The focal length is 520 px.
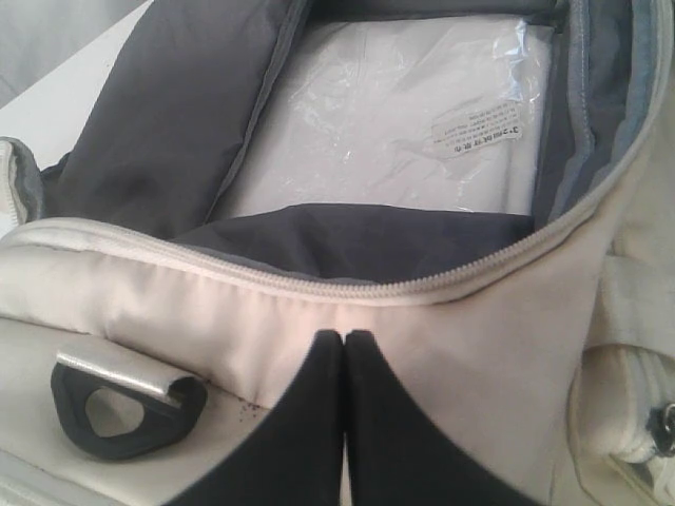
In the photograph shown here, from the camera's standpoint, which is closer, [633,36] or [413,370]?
[413,370]

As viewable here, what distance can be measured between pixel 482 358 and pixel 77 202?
0.798 ft

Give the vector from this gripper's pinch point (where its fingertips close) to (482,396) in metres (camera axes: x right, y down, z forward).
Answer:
(0.033, 0.008, 0.005)

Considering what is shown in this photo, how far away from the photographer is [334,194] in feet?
1.006

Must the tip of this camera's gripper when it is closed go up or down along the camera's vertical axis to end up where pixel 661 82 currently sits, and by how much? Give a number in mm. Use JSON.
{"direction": "up", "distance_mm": 83}

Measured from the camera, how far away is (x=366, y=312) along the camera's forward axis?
13.8cm

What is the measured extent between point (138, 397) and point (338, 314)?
5.8cm

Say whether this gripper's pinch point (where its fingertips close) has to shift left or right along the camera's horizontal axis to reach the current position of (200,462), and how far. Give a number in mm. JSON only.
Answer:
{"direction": "left", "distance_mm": 37}

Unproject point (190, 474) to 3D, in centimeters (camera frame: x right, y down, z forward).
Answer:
(-3.7, 6.3, 13.4)

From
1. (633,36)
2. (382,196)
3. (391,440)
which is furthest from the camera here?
(382,196)

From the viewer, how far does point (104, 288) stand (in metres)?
0.155

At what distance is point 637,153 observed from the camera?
163 millimetres

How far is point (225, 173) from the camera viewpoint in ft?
0.961

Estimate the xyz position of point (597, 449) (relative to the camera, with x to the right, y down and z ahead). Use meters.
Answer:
(0.070, 0.059, 0.140)

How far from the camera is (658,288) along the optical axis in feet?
0.526

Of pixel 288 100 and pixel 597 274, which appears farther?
pixel 288 100

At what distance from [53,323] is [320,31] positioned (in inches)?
11.75

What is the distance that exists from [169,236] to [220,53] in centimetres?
13.5

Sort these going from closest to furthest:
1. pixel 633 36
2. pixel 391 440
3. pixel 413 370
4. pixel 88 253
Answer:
pixel 391 440
pixel 413 370
pixel 88 253
pixel 633 36

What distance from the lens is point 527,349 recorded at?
0.131m

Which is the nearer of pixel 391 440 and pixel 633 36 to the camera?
pixel 391 440

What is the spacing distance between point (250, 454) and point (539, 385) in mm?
85

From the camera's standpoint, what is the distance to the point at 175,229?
278 mm

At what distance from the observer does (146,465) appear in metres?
0.136

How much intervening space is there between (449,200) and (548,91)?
86mm

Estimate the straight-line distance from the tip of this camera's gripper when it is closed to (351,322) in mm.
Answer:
20

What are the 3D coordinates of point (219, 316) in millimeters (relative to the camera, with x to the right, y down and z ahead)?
(-33, 25, 147)
